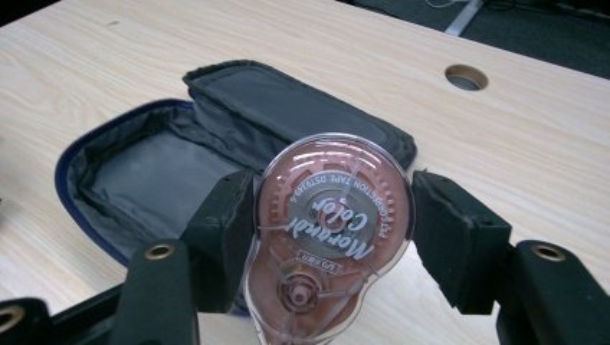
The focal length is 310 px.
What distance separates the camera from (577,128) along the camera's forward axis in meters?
0.325

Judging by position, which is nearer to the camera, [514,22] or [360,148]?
[360,148]

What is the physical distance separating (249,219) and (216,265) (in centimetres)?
2.0

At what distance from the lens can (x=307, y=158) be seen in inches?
3.70

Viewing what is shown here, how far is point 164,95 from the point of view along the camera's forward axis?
337mm

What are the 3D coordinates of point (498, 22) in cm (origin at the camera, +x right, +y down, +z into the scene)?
(96.7, -74.8, 154.6)

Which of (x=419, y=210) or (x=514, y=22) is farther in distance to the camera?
(x=514, y=22)

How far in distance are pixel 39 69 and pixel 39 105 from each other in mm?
67

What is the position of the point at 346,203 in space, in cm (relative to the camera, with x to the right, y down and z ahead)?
(1.2, 0.9, 9.0)

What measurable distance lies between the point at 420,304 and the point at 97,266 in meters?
0.232

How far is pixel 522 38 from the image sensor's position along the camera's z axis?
1.461 metres

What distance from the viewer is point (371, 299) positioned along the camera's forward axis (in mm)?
216

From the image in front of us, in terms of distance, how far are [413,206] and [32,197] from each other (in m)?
0.310

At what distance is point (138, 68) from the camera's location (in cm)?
36.4

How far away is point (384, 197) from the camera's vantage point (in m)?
0.091

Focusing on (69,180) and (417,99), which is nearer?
(69,180)

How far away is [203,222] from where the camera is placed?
2.72 inches
